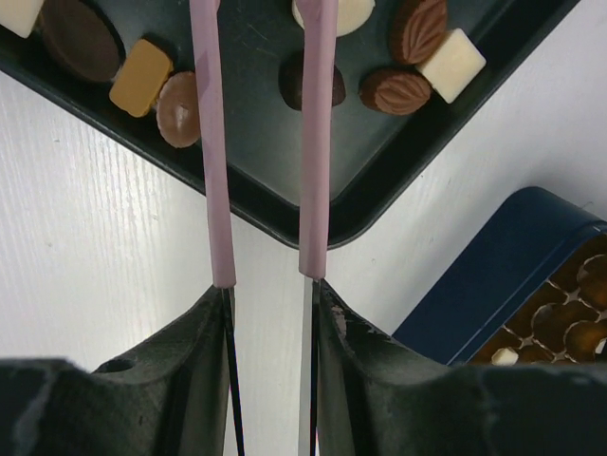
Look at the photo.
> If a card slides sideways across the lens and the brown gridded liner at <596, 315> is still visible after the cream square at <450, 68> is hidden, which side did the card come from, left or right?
left
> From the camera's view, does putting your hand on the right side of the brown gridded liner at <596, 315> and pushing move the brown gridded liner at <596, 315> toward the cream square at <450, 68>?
yes
